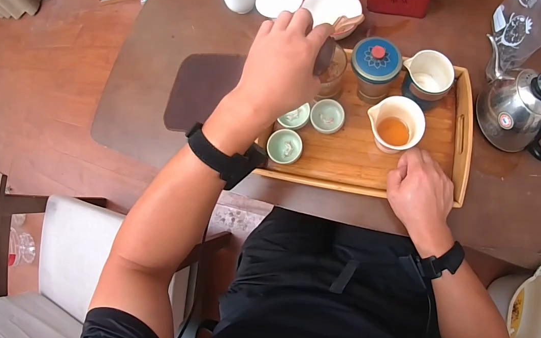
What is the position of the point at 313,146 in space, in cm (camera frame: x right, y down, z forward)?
(7.3, -3.8, 53.0)

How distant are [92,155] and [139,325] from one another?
134.1cm

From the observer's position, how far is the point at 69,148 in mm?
1412

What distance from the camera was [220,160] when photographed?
1.085 ft

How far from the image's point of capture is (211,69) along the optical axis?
2.018ft

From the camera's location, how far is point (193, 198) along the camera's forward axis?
328 millimetres

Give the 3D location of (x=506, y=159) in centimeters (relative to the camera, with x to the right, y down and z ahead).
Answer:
(41.3, -0.4, 43.7)

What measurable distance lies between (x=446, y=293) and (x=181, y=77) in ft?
2.039

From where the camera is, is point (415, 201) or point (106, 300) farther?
point (415, 201)

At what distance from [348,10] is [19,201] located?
1.290 m

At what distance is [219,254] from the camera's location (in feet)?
3.502

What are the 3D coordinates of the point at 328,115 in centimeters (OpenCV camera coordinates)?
(9.7, -9.0, 51.4)

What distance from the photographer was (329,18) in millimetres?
542

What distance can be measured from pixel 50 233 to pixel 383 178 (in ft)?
3.498

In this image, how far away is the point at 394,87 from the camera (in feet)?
1.611

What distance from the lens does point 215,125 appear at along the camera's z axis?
339 mm

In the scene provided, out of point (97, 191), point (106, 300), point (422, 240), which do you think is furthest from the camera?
point (97, 191)

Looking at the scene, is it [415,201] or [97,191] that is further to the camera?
[97,191]

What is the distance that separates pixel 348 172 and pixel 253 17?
393mm

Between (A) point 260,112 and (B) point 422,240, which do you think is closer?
(A) point 260,112

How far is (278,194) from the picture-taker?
1.828 feet

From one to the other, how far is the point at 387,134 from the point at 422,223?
16.2 centimetres

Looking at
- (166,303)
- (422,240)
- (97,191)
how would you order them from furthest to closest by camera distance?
(97,191), (422,240), (166,303)
